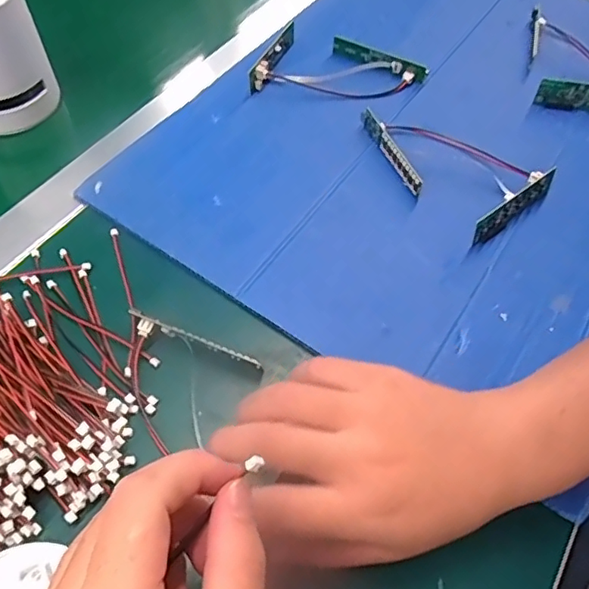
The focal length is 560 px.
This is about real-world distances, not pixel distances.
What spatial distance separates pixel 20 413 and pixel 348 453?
16.5 cm

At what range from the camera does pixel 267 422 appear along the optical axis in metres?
0.239

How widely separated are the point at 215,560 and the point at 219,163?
11.56 inches

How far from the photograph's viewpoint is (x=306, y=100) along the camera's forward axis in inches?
17.19

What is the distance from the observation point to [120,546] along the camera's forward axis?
0.497ft

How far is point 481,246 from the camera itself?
1.216ft

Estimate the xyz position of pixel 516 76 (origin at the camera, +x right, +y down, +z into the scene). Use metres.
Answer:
(0.185, -0.182, 0.462)

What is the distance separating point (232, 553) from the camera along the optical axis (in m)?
0.170

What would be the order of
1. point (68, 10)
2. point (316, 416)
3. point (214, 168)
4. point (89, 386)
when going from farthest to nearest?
point (68, 10)
point (214, 168)
point (89, 386)
point (316, 416)

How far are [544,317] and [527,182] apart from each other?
0.101 m

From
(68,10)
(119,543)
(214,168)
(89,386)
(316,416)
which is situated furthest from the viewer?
(68,10)

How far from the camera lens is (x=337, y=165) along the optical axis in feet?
1.329

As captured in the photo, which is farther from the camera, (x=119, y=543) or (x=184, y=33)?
(x=184, y=33)

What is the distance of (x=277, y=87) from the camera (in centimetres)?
44.2

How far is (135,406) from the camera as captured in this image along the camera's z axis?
303mm

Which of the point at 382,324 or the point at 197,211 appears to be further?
the point at 197,211

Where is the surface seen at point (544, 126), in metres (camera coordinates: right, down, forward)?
(0.198, -0.133, 0.442)

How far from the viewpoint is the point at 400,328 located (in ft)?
1.093

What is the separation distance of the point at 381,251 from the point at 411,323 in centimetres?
5.8

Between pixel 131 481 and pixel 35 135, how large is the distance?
0.388 metres

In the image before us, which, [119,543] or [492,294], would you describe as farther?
[492,294]

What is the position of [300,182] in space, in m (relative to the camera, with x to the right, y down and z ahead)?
(0.005, -0.080, 0.398)

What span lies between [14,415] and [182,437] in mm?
84
